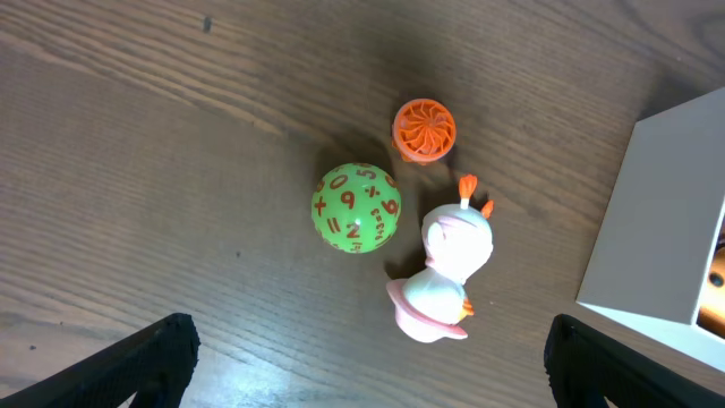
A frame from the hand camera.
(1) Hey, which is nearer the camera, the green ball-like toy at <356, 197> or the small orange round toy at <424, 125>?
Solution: The green ball-like toy.
